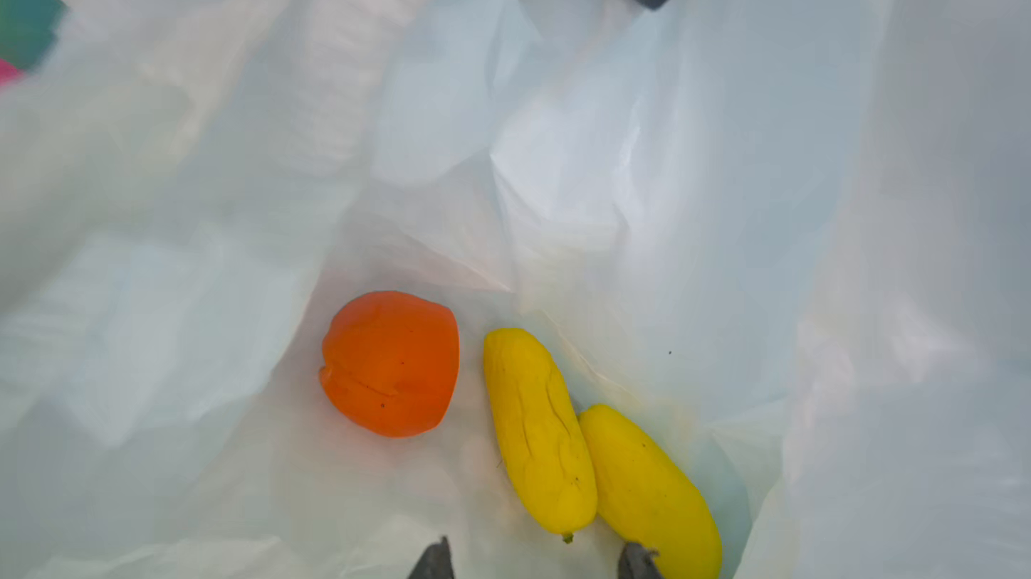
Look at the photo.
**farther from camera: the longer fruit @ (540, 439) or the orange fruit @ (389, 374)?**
The longer fruit

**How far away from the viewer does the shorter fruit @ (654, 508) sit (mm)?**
292 mm

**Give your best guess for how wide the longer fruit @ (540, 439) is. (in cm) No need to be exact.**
5 cm

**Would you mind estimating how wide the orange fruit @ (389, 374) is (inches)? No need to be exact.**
3 in

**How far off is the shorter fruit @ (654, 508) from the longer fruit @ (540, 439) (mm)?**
83 mm

